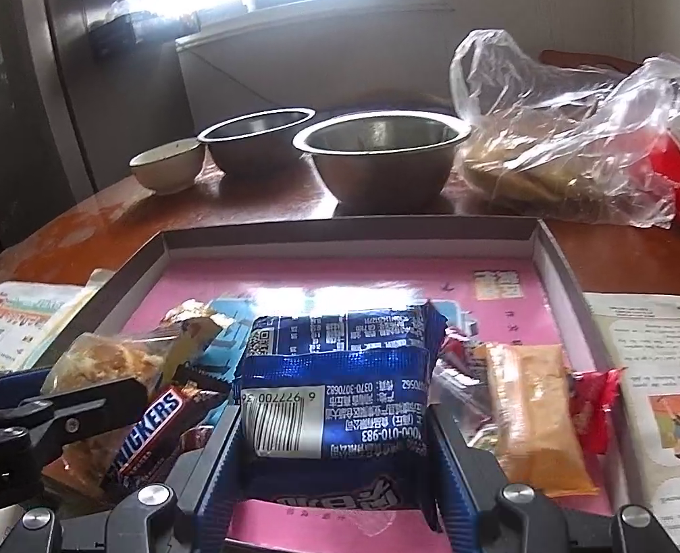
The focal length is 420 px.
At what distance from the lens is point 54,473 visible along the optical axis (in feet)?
0.44

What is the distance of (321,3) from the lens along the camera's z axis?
1100 mm

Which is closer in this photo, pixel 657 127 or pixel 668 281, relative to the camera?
pixel 657 127

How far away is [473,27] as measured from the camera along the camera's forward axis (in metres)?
1.07

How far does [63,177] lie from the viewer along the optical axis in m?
0.81

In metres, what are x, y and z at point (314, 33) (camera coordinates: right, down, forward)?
(-0.080, -0.779, 1.161)

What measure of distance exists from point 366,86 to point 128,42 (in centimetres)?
73.6

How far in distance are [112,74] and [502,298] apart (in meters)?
1.14

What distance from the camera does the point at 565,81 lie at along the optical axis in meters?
0.31

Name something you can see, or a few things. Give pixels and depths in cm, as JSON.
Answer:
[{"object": "red wrapper", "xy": [593, 406], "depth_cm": 13.8}, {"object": "orange packet", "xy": [535, 416], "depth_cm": 11.7}, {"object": "blue snack packet", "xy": [336, 375], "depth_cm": 11.0}]

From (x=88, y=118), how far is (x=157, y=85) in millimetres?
336

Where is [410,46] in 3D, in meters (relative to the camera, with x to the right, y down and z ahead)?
(0.220, -0.722, 1.144)

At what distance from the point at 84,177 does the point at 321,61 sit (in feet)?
2.62

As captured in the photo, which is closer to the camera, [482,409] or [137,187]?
[482,409]

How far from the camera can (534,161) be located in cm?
29.8

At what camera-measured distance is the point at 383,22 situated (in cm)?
111.4

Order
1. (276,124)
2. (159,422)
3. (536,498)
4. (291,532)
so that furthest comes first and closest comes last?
(276,124), (159,422), (291,532), (536,498)

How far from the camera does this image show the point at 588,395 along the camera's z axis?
13.9 cm
